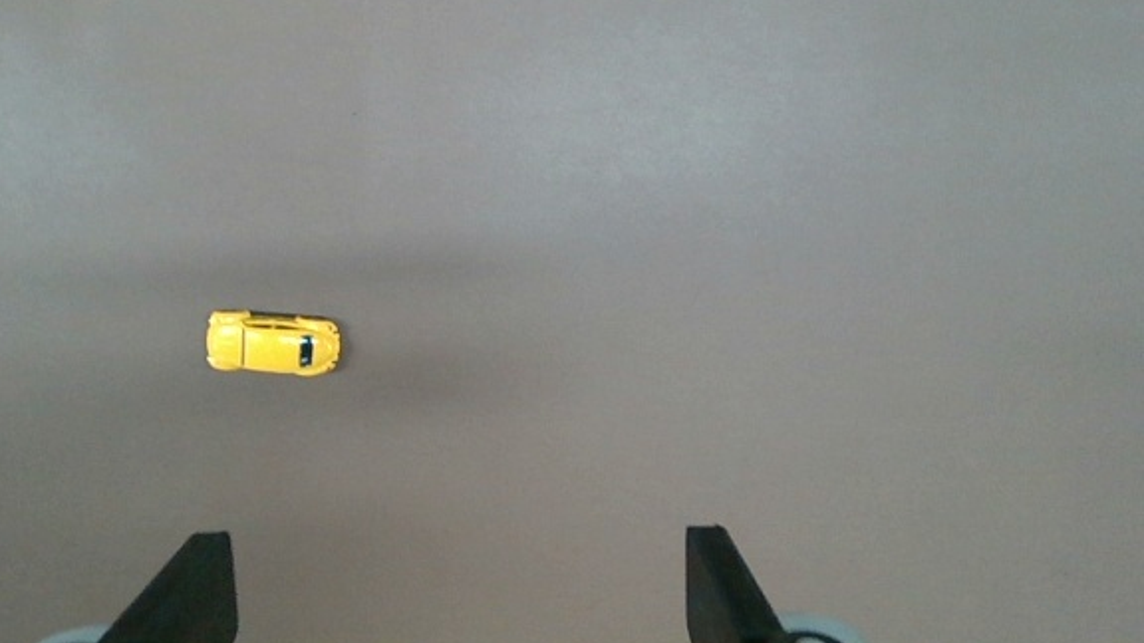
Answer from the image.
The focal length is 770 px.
(1) Length of the car at (271,344) (longest side)? Spell it out.
Solution: Eleven centimetres.
(2) Edge to edge, how wide is the car at (271,344)? Spell it out.
Solution: Five centimetres.
